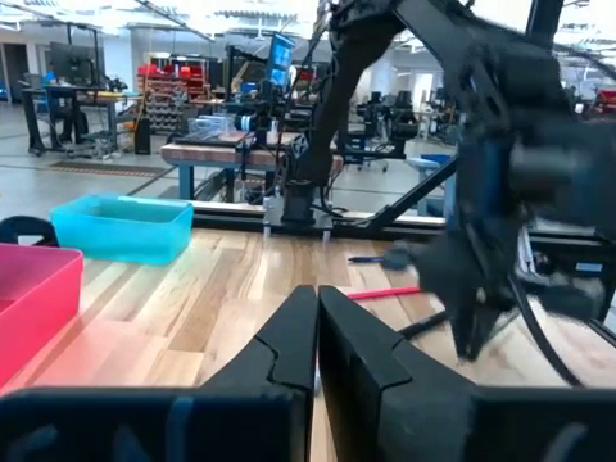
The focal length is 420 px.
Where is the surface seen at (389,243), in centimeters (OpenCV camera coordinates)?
(14.6, 2.2, 76.1)

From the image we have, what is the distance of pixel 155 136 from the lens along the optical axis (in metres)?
5.07

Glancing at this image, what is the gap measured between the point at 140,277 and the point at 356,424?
53.2 cm

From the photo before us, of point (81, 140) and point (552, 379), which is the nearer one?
point (552, 379)

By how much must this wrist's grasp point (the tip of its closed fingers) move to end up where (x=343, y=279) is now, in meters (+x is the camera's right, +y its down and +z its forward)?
(0.046, 0.049, 0.490)

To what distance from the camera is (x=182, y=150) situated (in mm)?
1703

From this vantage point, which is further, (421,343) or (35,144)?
(35,144)

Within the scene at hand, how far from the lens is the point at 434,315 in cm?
50.1

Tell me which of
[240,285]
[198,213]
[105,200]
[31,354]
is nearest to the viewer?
[31,354]

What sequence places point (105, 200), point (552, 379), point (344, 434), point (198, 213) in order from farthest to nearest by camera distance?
point (198, 213) → point (105, 200) → point (552, 379) → point (344, 434)

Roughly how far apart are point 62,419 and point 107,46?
215.07 inches

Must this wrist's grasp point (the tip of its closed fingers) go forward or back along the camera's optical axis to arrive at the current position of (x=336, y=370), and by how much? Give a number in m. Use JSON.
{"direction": "back", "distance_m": 0.028}

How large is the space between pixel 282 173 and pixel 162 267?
0.917ft

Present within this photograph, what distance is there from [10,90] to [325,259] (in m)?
5.50

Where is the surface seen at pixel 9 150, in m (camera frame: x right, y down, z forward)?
(-3.700, -0.996, 4.907)

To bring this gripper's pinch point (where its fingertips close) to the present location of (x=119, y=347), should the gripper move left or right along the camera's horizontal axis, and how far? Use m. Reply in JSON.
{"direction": "left", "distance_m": 0.192}

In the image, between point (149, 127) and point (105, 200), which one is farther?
point (149, 127)

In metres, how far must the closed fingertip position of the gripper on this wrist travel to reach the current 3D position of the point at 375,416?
0.05

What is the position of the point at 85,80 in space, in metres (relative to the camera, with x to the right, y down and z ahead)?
(-2.526, -1.711, 4.554)

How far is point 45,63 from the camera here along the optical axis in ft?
14.97

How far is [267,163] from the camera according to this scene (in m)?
1.71

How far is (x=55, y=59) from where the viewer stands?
14.541 feet

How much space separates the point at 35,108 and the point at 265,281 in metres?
5.32

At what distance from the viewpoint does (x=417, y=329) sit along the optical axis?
0.47 meters

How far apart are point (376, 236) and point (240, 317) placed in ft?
1.20

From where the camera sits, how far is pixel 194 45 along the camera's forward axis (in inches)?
181.95

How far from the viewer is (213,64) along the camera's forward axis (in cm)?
460.9
